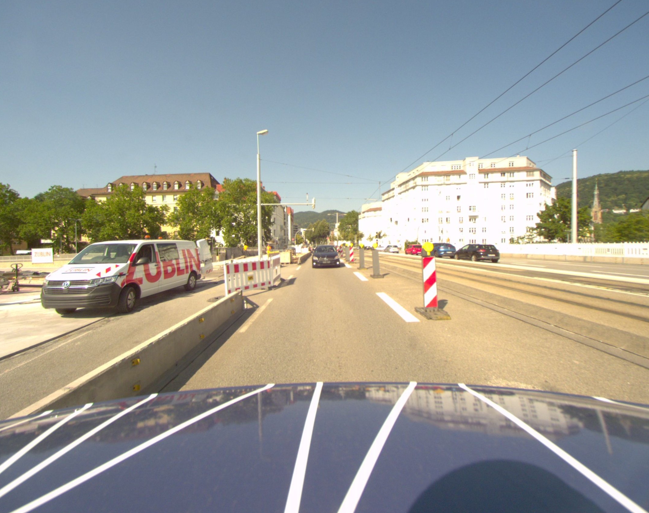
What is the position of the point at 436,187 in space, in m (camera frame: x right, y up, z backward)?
(29.20, 18.18, -72.27)

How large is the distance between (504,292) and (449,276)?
355 cm

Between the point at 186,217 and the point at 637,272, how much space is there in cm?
6052

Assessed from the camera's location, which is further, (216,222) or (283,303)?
(216,222)

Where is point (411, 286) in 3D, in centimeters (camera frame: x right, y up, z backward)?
(309, -106, -1001)

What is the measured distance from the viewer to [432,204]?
7274 cm

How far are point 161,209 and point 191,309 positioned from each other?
66.9m

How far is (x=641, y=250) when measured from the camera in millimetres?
17530

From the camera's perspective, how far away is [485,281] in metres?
9.95

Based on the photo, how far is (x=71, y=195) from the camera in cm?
6210

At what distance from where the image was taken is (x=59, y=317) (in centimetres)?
696

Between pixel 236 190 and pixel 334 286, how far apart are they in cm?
4940

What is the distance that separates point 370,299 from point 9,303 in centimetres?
1284

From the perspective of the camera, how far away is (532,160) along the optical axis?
74074 mm

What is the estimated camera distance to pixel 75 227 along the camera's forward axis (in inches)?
2354

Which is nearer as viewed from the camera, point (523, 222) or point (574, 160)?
point (574, 160)

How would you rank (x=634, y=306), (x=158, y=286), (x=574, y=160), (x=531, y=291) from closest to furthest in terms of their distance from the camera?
(x=634, y=306) < (x=531, y=291) < (x=158, y=286) < (x=574, y=160)

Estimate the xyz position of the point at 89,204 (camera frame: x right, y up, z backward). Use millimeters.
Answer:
(-50704, 11268, -58246)

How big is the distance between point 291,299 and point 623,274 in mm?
16045

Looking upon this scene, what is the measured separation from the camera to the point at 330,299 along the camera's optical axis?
27.1ft

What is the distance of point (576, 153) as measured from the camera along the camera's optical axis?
24.7 m

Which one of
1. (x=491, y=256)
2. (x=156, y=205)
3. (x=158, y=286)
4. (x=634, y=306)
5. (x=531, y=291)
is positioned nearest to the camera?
(x=634, y=306)

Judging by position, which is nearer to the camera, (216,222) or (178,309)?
(178,309)
